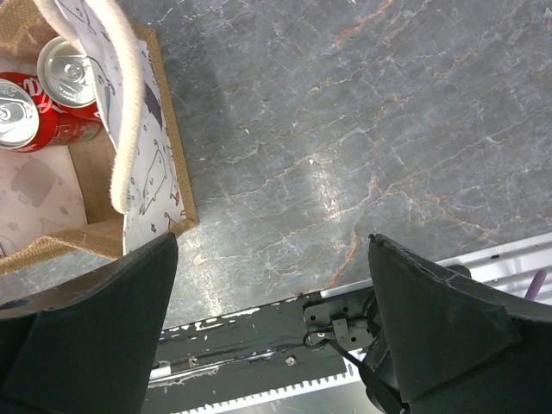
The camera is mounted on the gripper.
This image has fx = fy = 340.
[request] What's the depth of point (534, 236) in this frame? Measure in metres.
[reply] 0.388m
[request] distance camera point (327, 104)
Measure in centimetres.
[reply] 36.9cm
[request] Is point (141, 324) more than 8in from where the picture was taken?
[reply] no
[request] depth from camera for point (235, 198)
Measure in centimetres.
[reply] 38.9cm
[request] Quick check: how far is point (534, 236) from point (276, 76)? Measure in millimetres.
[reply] 349mm
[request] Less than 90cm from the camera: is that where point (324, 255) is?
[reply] yes
